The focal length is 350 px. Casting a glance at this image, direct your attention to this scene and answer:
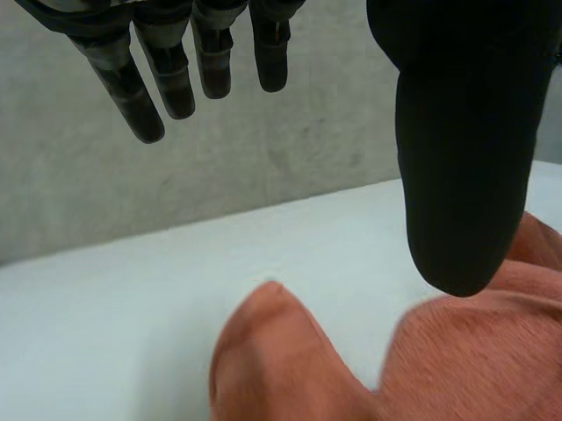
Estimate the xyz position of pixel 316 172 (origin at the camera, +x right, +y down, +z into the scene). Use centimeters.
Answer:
(7.9, -9.3, 78.3)

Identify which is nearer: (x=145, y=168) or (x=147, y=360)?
(x=147, y=360)

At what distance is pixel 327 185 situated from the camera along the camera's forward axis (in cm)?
79.9

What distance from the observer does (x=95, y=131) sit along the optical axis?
0.634 metres

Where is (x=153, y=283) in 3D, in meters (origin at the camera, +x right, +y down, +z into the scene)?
(-0.191, 0.104, 0.510)

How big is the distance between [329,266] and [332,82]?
432 mm

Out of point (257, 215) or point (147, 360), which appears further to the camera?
point (257, 215)

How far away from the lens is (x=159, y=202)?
70.3 centimetres

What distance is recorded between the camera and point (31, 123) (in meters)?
0.602

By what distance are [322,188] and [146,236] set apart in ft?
1.302

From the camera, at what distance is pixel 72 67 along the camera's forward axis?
1.954 ft

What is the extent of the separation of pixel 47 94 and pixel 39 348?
43.6 centimetres

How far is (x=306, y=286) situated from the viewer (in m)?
0.450

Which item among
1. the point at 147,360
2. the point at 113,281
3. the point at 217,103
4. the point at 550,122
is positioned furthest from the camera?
the point at 550,122

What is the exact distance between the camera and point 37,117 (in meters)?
0.603

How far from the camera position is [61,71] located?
0.593m

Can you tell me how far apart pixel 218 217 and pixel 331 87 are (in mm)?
371

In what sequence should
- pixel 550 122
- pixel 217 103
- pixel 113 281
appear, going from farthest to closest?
pixel 550 122
pixel 217 103
pixel 113 281

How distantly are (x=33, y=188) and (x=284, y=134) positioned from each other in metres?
0.491

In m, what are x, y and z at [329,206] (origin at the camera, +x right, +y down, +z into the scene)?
(0.099, -0.014, 0.717)

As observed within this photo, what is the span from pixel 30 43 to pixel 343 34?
0.573m

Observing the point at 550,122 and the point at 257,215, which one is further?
the point at 550,122

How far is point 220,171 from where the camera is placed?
0.720m
